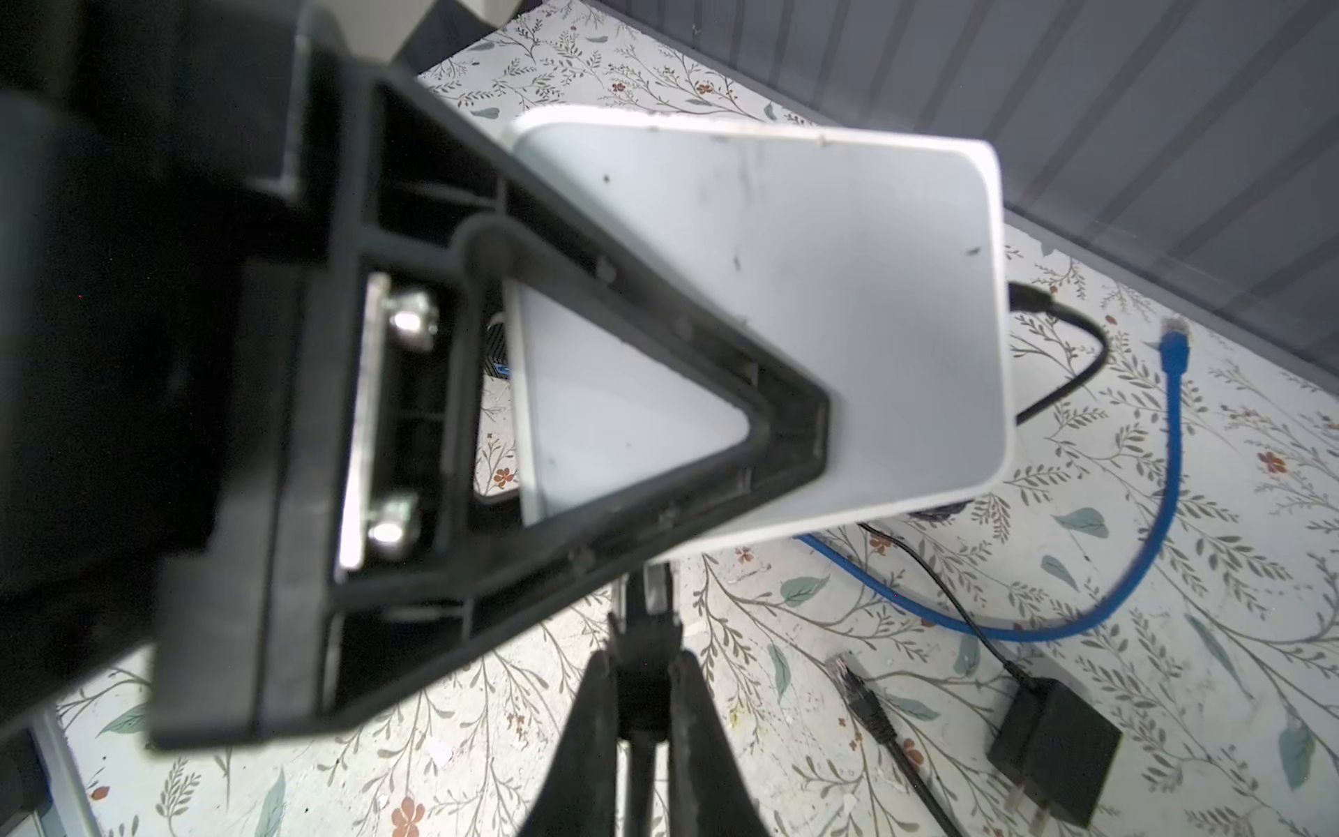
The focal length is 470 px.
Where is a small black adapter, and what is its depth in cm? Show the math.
Pixel: (1053, 751)
Edge pixels: (1032, 800), (1081, 699)
Apparent span = sqrt((1081 - 1032)**2 + (800 - 699)**2) = 112 px
Physical span ~ 5.3 cm
Distance = focal length * physical span / apparent span = 470 * 5.3 / 112 = 22.2 cm
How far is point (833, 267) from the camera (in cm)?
8.8
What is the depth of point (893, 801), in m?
0.24
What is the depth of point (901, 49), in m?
0.43
